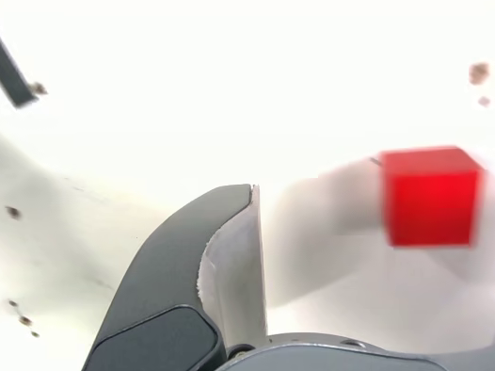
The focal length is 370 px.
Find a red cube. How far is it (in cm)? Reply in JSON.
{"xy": [430, 185], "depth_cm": 17.1}
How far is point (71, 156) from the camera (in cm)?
24.8
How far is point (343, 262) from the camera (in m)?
0.24
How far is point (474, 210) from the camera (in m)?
0.17
